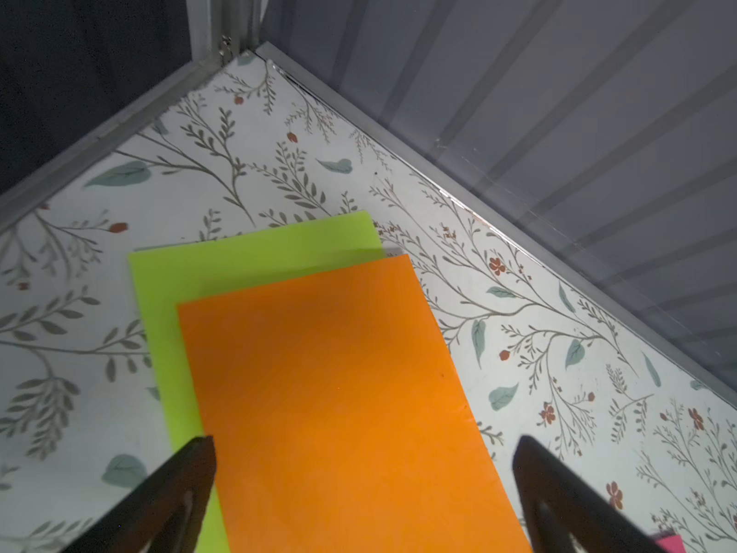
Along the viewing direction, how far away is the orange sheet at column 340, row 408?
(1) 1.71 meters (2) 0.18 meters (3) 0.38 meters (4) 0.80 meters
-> (2)
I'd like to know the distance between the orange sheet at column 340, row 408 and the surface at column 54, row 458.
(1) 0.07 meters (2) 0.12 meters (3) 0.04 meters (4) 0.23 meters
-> (2)
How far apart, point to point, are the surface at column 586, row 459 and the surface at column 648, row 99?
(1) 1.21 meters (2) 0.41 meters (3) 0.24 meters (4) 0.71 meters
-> (3)
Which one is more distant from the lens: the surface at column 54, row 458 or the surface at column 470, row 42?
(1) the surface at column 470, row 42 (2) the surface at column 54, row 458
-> (1)
